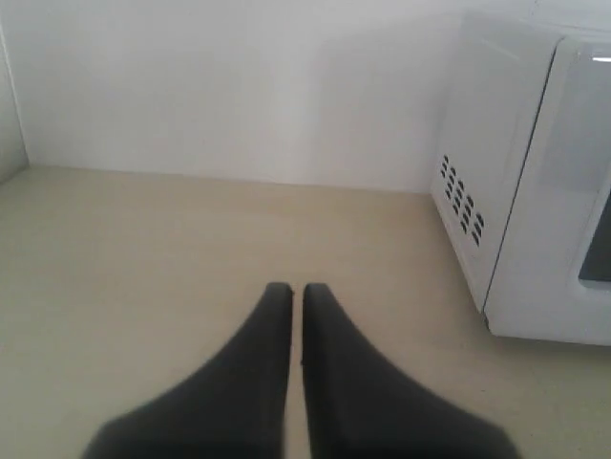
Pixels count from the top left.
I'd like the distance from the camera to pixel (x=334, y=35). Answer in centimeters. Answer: It's about 57.2 cm away.
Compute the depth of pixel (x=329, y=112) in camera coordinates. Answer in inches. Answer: Roughly 24.2 in from the viewpoint.
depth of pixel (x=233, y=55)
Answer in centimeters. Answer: 59.2 cm from the camera.
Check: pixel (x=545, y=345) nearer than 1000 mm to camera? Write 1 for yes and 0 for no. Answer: 1
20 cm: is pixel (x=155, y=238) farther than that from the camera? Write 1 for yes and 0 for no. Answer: 1
